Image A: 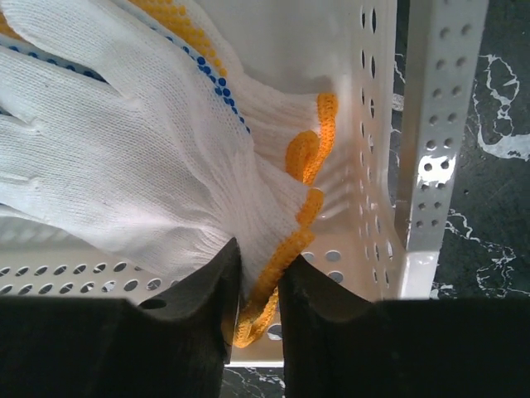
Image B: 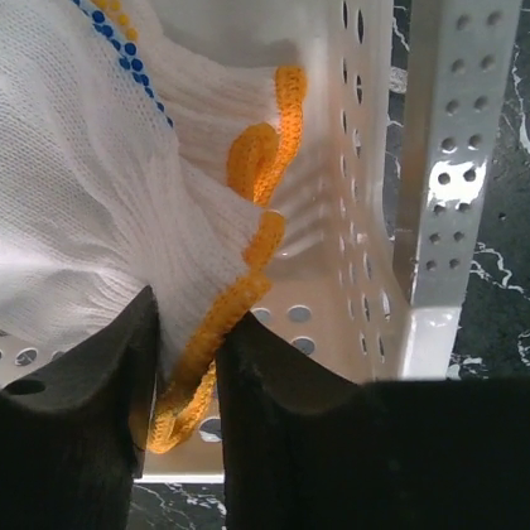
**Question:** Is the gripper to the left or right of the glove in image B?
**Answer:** Right

